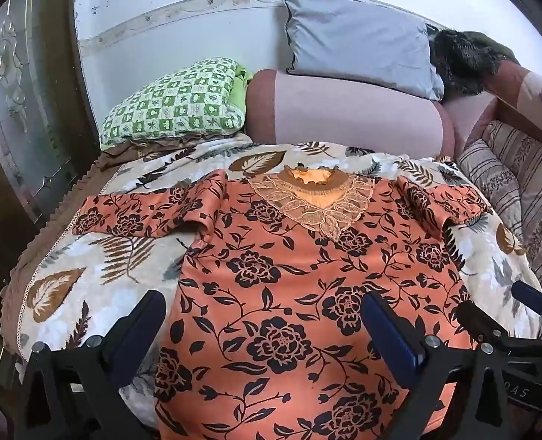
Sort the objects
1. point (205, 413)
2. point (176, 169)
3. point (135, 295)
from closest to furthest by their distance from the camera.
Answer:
1. point (205, 413)
2. point (135, 295)
3. point (176, 169)

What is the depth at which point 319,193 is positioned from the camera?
1.601ft

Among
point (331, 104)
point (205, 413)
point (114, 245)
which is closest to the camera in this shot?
point (205, 413)

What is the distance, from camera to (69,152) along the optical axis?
2.396 ft

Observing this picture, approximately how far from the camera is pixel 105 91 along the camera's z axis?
838 millimetres

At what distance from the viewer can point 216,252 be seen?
14.32 inches

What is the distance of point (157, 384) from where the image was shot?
0.202 metres

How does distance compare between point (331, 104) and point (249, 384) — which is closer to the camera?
point (249, 384)

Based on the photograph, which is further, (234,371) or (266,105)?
(266,105)

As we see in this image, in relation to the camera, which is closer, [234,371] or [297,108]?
[234,371]

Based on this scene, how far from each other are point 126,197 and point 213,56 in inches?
28.91

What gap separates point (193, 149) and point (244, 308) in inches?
19.55

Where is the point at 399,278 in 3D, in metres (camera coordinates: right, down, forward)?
(0.204, 0.091, 0.316)

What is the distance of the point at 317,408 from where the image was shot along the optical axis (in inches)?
7.65

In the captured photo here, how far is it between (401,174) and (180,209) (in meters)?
0.570

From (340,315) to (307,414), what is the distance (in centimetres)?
13.7

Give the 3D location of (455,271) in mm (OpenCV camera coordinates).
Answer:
(343, 92, 315)

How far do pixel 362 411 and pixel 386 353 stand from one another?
0.693ft

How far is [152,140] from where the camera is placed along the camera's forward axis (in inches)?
22.76

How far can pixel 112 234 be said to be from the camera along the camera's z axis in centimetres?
38.7

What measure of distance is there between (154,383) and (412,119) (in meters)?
0.976

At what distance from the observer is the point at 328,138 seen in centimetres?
70.1

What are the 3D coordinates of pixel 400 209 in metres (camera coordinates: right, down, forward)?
(0.289, -0.025, 0.456)
